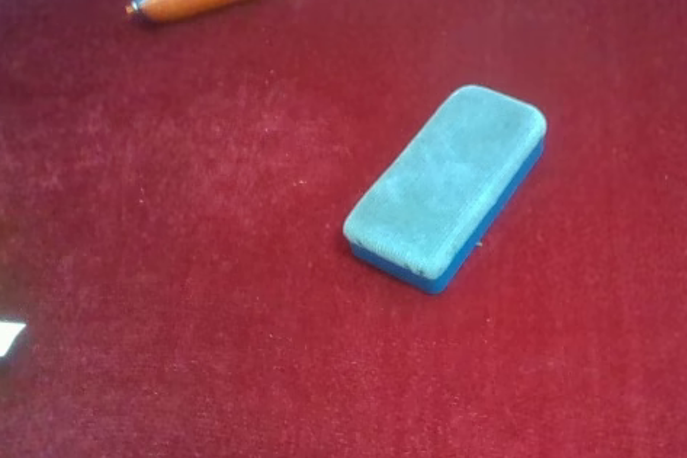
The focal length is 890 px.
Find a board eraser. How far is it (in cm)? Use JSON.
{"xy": [448, 185], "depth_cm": 43.3}
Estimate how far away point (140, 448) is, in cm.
39.8
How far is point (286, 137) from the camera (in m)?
0.496
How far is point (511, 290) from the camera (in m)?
0.430
